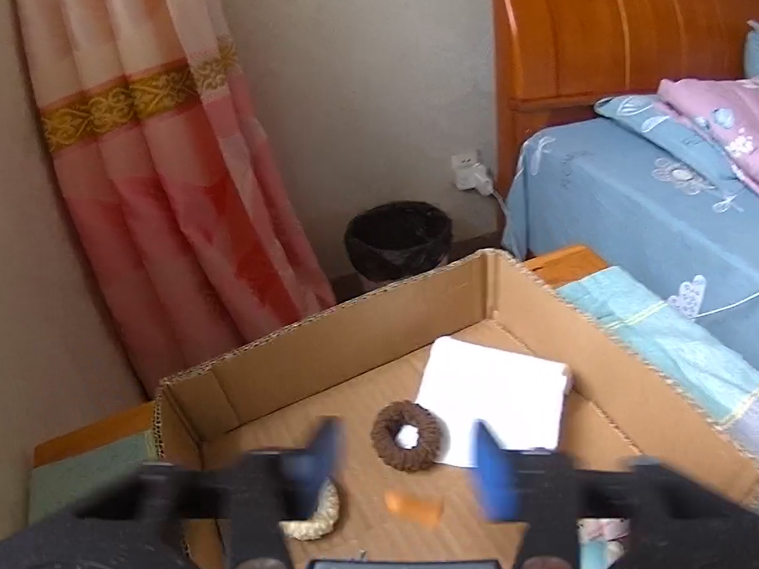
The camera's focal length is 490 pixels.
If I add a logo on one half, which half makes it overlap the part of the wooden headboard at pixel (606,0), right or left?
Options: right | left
right

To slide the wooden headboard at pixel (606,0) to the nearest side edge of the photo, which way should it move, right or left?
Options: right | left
right

